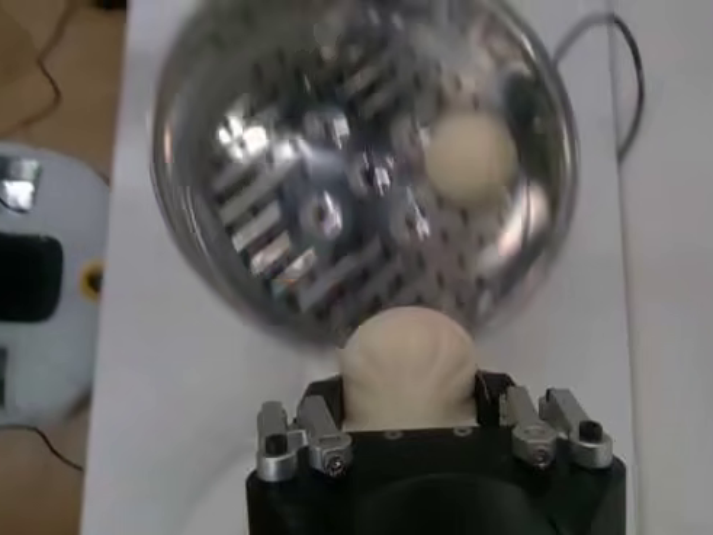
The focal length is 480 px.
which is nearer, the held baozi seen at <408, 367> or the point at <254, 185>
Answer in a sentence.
Comparing the held baozi seen at <408, 367> with the point at <254, 185>, the nearer to the camera is the held baozi seen at <408, 367>.
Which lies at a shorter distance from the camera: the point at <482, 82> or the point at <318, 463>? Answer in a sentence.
Of the point at <482, 82> and the point at <318, 463>, nearest the camera position is the point at <318, 463>.
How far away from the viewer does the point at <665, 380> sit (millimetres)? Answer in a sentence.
The depth of the point at <665, 380> is 547 mm.
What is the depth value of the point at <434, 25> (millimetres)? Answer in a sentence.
The z-distance from the camera to the point at <434, 25> is 391 mm.
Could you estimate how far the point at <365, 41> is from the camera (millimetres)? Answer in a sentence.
The point at <365, 41> appears at a camera distance of 408 mm.
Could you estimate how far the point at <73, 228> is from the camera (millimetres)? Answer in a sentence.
The distance between the lens and the point at <73, 228> is 1004 mm.
